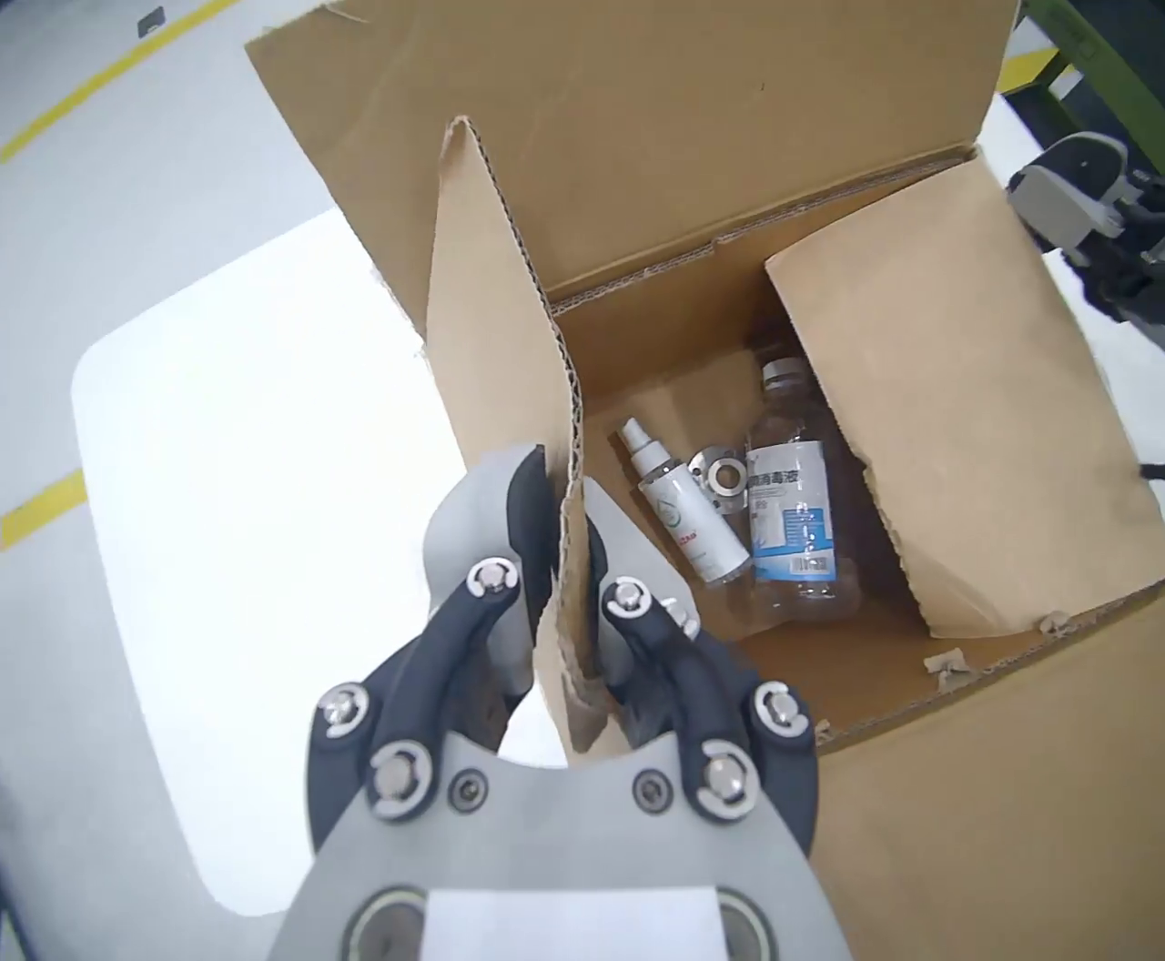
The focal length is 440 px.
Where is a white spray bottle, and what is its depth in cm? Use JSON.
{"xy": [683, 513], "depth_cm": 31.1}
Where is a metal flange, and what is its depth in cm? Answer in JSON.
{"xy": [724, 475], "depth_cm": 34.3}
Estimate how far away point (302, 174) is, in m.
1.129
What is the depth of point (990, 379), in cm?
20.4
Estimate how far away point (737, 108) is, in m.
0.161
